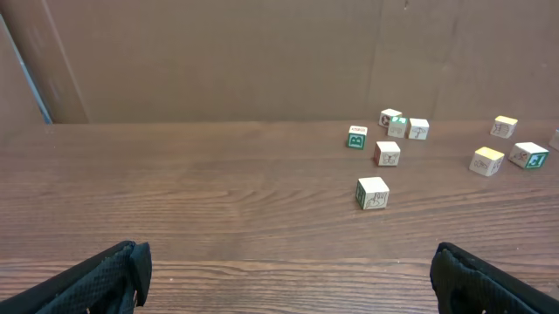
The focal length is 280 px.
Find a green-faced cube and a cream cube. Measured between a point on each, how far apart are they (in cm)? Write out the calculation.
Green-faced cube: pixel (528, 153), depth: about 42.6 cm
Cream cube: pixel (371, 193), depth: about 34.7 cm
Offset in the image plane: about 27.0 cm
Depth offset = 42.6 - 34.7 = 7.9 cm
Distance = sqrt(offset in the image plane^2 + depth offset^2) = sqrt(27.0^2 + 7.9^2) = 28.1 cm
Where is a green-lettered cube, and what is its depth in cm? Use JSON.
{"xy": [398, 122], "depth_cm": 53.0}
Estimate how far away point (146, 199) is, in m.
0.389
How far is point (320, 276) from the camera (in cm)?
27.9
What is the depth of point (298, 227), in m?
0.337
